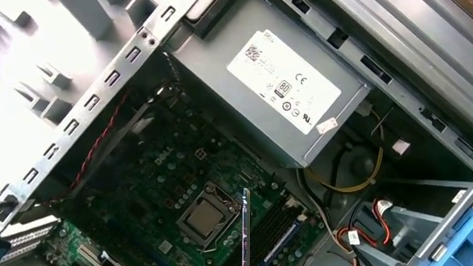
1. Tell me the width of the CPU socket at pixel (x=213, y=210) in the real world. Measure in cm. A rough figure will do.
7
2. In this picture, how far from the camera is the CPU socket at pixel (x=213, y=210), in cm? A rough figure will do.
38
